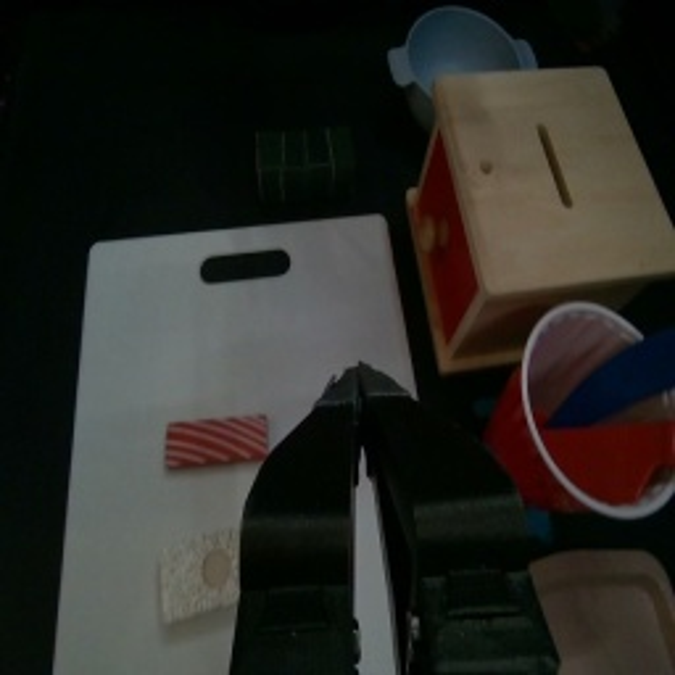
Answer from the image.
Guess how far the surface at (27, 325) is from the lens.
35 cm
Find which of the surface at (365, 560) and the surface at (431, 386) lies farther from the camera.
the surface at (431, 386)
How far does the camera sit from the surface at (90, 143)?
42 cm
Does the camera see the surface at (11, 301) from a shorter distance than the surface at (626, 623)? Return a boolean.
false
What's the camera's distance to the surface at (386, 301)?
38 cm
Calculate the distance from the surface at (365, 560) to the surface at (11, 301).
34 cm
